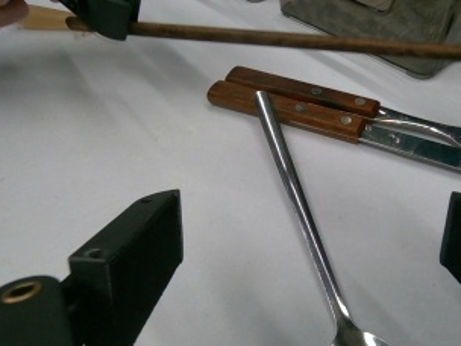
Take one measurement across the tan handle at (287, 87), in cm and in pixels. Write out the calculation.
True span ≈ 9.5 cm
Endpoints: (229, 73), (376, 109)
Apparent span = √((376 − 229)² + (109 − 73)²) = 151 px
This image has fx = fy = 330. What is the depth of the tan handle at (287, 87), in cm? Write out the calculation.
Distance = focal length × true span ÷ apparent span = 330 × 9.5 ÷ 151 = 20.8 cm
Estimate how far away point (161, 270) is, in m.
0.079
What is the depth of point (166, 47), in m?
0.263
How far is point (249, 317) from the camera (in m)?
0.125
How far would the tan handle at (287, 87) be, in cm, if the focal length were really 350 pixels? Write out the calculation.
Distance = focal length × true span ÷ apparent span = 350 × 9.5 ÷ 151 = 22.0 cm
